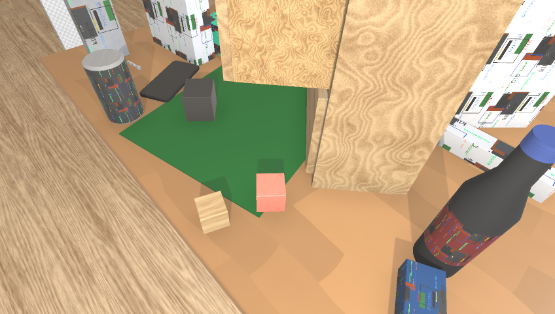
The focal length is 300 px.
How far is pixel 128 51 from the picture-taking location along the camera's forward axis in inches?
29.17

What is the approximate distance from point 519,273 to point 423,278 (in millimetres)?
159

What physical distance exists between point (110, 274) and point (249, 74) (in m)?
0.975

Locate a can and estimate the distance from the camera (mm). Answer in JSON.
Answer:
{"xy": [113, 85], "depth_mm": 510}

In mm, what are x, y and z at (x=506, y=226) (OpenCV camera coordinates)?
(228, 69, 300)

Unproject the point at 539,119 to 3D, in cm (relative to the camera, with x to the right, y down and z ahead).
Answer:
(55.3, -7.9, 63.7)

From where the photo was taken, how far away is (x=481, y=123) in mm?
602

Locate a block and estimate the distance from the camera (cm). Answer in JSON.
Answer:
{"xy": [199, 99], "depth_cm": 55.0}

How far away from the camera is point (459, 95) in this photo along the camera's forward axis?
345mm

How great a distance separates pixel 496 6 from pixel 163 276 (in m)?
1.093

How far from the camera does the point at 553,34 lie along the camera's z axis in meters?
0.468

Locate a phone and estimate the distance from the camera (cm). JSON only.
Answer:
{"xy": [169, 81], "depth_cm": 66.1}

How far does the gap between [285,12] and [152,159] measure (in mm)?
342

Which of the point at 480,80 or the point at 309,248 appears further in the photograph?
the point at 480,80

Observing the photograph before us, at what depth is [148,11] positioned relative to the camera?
28.70 inches

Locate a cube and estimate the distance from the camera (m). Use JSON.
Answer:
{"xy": [212, 212], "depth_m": 0.411}

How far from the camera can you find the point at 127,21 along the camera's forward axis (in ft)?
7.542

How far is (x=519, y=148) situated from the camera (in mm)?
266

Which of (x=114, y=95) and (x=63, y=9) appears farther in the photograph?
(x=63, y=9)

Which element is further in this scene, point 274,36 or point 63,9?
point 63,9

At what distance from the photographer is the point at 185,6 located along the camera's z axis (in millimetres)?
621
